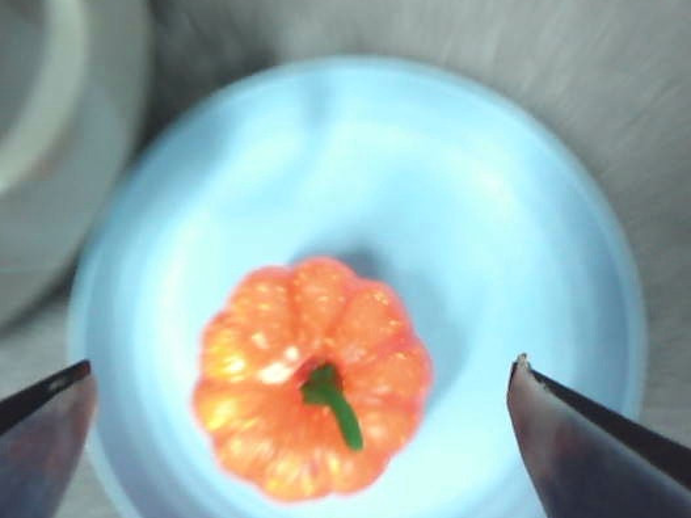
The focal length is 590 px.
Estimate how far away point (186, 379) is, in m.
0.236
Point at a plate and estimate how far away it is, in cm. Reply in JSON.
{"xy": [391, 167], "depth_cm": 23.3}
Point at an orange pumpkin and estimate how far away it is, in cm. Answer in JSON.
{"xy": [312, 388], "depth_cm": 17.3}
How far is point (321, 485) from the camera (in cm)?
17.8
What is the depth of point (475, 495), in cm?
22.0
